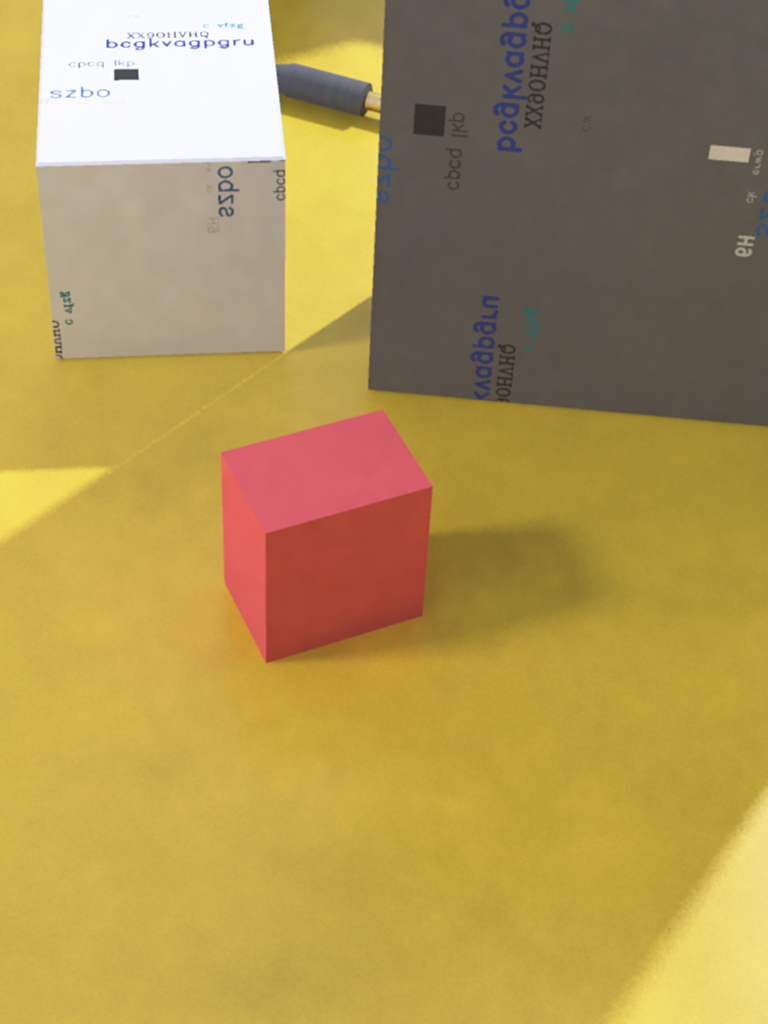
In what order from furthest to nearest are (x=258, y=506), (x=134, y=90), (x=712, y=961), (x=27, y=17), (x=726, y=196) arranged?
(x=27, y=17) → (x=134, y=90) → (x=726, y=196) → (x=258, y=506) → (x=712, y=961)

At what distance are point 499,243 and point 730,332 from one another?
0.228 feet

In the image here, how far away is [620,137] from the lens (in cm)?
49.3

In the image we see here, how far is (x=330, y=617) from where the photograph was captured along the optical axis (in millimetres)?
485

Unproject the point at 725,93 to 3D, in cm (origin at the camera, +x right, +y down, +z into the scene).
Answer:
(8.5, -10.4, 48.1)

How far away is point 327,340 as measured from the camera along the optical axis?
577mm

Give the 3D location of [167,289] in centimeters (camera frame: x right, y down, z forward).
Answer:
(-6.1, -6.3, 55.1)

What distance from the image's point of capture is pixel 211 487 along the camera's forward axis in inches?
20.88

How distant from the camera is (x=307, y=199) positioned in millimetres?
626

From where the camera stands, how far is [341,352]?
1.879ft

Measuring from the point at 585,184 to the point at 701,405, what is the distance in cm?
8.3

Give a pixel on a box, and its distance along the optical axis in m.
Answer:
[161,177], 0.524 m

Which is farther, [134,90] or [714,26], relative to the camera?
[134,90]

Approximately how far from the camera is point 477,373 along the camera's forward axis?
552 millimetres

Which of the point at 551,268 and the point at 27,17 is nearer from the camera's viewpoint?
the point at 551,268

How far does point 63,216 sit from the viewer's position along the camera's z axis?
52.9 centimetres

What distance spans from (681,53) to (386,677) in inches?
6.69

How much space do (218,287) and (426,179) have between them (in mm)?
77

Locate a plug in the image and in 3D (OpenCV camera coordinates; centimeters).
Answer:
[327,89], at (-1.9, -14.3, 65.6)
